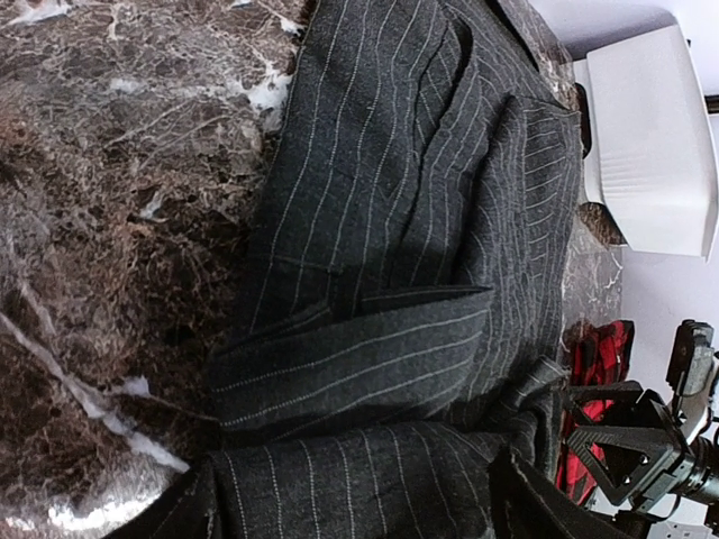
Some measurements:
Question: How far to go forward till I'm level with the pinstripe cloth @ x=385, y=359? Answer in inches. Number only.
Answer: 1.8

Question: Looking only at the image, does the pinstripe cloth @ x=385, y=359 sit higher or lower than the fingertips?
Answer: higher

